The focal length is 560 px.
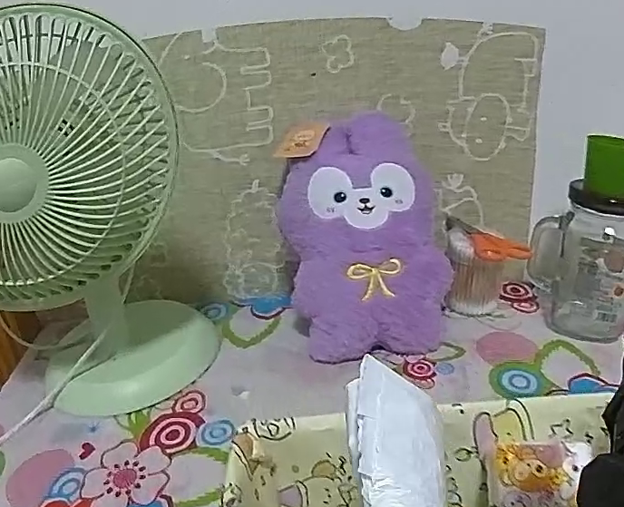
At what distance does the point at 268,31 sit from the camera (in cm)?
50.7

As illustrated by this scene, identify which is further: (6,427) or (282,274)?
(282,274)

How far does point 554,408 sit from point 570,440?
0.022 meters

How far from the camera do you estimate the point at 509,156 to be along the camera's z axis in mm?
553

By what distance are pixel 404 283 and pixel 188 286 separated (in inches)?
10.09

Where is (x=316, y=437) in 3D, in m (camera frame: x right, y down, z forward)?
(0.001, 0.086, 0.251)

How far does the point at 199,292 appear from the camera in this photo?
1.987 feet

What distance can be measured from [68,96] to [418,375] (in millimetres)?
338

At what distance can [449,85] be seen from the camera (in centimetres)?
52.7

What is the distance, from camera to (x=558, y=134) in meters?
0.542

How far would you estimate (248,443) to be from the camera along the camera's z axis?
0.247 metres

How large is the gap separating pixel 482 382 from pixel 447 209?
21.1 cm

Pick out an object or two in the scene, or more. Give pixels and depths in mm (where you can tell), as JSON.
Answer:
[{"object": "colourful packet", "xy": [540, 505], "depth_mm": 215}, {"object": "pale yellow cartoon-print box", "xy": [249, 478], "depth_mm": 234}, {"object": "glass jar", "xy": [603, 251]}, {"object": "green fan", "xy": [32, 197], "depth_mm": 322}, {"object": "purple plush", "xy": [363, 251], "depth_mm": 459}, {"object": "white plastic bag roll", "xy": [399, 469], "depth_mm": 111}]

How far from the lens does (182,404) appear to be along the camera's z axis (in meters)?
0.440

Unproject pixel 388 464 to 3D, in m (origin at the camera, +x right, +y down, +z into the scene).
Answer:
(0.016, 0.045, 0.111)

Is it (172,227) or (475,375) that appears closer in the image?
(475,375)

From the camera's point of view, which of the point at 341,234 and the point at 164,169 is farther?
the point at 341,234

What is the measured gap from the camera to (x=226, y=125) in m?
0.541
